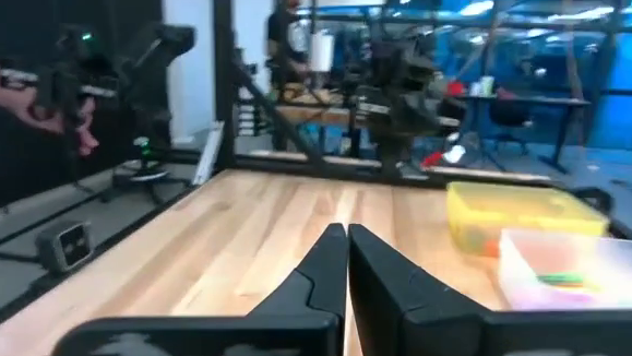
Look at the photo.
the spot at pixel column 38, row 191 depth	263.3 centimetres
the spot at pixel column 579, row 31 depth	359.3 centimetres
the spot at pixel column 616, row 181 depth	349.4 centimetres
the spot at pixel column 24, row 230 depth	216.6 centimetres
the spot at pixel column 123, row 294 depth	37.5 centimetres
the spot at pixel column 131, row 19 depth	334.1 centimetres
